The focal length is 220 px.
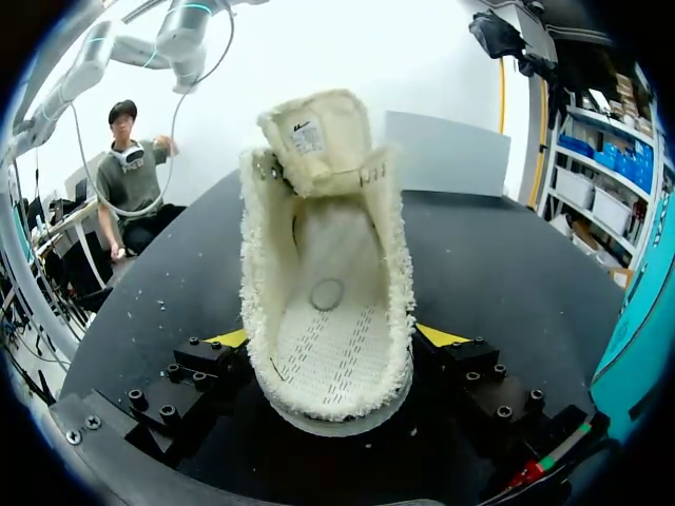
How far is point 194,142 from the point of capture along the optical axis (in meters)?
1.198

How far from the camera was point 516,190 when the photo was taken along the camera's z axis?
5.090 ft

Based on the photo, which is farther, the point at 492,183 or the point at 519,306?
the point at 492,183

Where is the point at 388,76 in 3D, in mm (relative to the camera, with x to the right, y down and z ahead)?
(329, -1156, 1123)

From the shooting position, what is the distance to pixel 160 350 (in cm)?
10.3

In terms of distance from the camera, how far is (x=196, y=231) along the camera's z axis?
0.255 metres

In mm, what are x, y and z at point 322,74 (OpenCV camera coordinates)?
(-108, -1123, 1095)

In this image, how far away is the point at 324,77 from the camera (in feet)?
3.643

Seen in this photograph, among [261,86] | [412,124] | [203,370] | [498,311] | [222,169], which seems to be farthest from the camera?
[222,169]

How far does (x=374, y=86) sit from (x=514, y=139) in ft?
4.378

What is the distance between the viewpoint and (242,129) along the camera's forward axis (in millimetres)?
1222

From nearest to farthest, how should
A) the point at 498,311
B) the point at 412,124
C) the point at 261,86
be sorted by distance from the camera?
the point at 498,311
the point at 412,124
the point at 261,86

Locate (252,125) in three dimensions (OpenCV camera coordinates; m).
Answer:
(-0.570, -0.818, 1.224)

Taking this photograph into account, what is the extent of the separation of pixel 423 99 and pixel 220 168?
150.5cm

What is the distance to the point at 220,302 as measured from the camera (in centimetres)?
14.9

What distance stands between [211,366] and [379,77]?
1.619m

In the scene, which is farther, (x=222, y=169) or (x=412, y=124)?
(x=222, y=169)

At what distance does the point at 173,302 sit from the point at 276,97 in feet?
4.773

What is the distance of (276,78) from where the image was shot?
42.10 inches

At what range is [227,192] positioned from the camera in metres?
0.403

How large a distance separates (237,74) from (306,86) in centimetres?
48.3

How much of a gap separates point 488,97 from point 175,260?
1.984 meters

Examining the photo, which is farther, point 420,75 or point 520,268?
point 420,75
